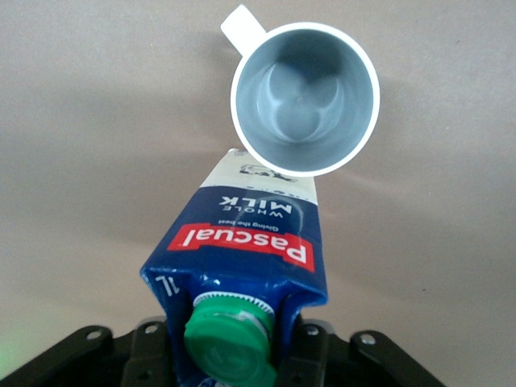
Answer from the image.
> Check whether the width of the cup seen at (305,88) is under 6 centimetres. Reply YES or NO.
NO
